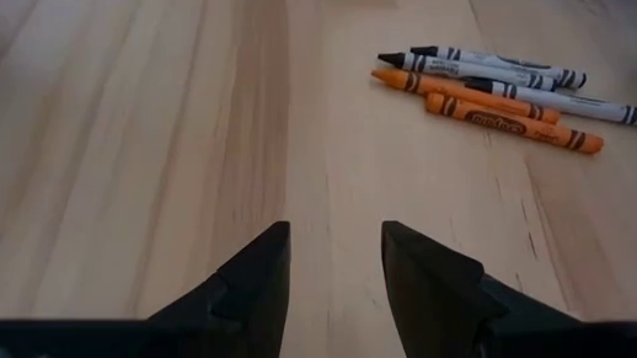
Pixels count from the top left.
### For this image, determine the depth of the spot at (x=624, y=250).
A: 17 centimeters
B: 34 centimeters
A

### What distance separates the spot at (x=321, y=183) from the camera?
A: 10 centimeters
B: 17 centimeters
B

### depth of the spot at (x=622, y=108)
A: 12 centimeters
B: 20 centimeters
B

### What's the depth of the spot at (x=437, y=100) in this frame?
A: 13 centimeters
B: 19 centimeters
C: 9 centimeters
B

